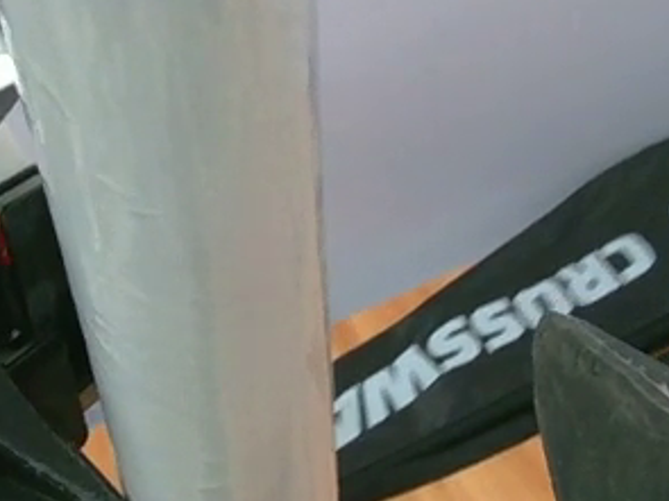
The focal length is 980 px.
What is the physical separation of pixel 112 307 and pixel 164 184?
39mm

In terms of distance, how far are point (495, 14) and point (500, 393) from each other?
1.099 feet

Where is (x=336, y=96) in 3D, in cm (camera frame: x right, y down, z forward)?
(0.0, -13.2, 83.5)

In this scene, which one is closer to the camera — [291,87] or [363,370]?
[291,87]

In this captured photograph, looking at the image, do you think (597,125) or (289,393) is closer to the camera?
(289,393)

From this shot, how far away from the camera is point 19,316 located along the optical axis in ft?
1.009

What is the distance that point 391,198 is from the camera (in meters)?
0.894

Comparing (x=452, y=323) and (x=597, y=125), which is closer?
(x=452, y=323)

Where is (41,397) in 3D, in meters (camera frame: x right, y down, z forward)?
(-0.098, 0.049, 0.318)

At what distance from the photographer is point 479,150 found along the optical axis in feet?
2.974

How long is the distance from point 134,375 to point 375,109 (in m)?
0.644

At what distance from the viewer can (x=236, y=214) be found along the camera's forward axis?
207mm

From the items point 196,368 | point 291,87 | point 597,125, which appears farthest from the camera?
point 597,125

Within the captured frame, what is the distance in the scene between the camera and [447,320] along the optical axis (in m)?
0.812

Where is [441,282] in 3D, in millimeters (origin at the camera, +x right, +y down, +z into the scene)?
(93, 28, 884)

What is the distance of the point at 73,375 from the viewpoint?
33.3 cm

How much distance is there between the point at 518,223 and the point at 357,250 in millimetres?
164

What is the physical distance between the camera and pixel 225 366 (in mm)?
228

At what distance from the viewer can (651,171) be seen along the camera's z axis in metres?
0.930

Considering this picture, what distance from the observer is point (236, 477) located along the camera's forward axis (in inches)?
9.76

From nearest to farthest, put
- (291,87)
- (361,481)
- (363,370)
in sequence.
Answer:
(291,87)
(361,481)
(363,370)

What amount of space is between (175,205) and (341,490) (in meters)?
0.520

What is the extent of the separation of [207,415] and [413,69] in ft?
2.138
